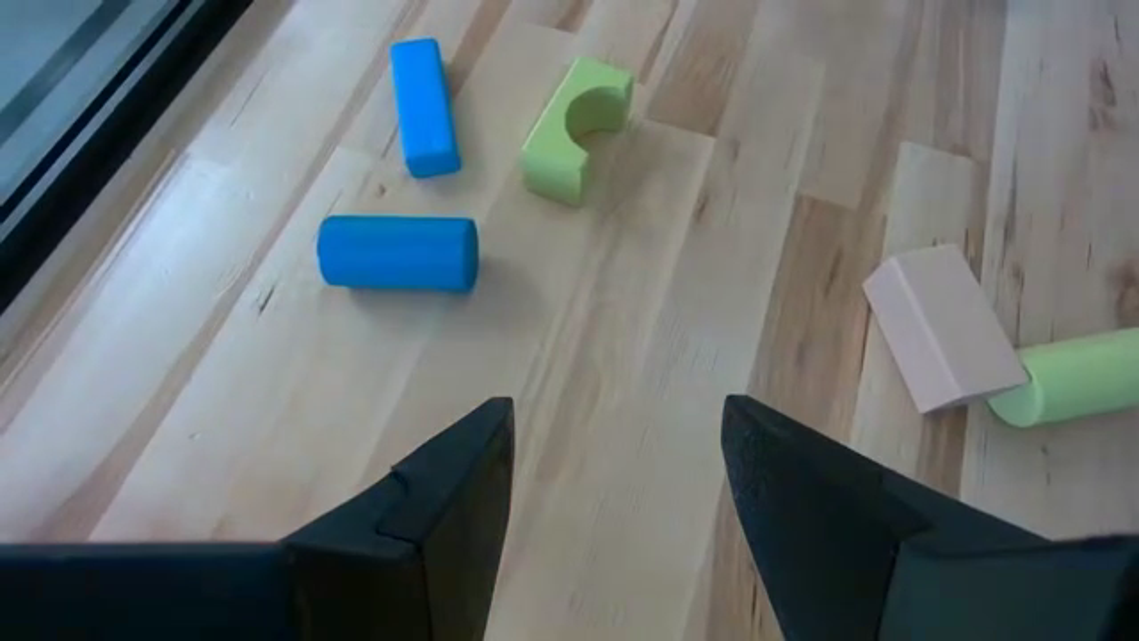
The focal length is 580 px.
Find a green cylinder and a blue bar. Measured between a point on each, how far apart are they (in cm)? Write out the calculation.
Green cylinder: at (1072, 378), depth ≈ 21.3 cm
Blue bar: at (424, 107), depth ≈ 27.9 cm
Offset in the image plane ≈ 28.7 cm
Depth offset = 27.9 - 21.3 = 6.6 cm
Total distance = √(offset in the image plane² + depth offset²) = √(28.7² + 6.6²) = 29.4 cm
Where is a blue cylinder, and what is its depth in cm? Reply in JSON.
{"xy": [401, 253], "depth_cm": 23.7}
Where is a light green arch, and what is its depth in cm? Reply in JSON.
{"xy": [579, 125], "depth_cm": 27.3}
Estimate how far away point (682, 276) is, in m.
0.260
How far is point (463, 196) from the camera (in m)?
0.278
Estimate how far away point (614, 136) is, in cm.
29.0
